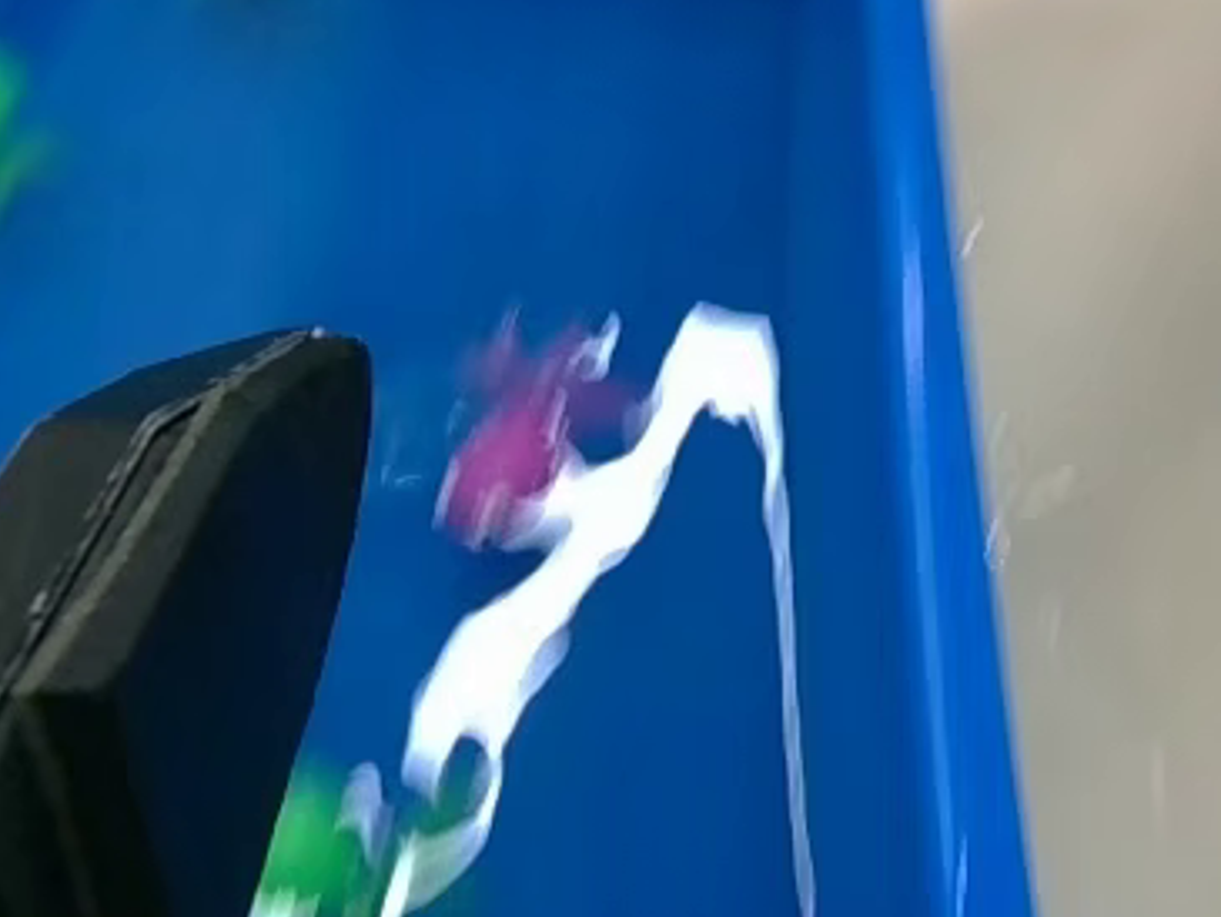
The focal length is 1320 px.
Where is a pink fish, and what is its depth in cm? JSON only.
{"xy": [550, 396], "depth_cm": 22.6}
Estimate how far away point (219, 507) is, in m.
0.07
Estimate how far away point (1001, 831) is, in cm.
14.0
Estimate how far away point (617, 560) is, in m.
0.21
